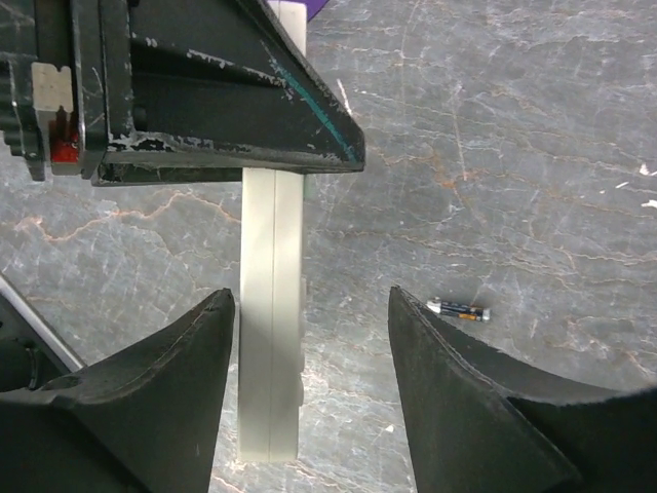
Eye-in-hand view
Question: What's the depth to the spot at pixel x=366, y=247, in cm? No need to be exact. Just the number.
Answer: 34

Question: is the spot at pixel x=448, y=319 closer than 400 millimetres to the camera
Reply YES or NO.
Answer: YES

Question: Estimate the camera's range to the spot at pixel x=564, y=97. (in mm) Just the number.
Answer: 335

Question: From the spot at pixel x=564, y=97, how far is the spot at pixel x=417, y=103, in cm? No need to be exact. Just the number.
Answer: 11

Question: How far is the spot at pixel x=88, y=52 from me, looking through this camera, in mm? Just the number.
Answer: 87

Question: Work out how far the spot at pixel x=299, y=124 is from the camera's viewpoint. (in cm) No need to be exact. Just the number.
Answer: 13

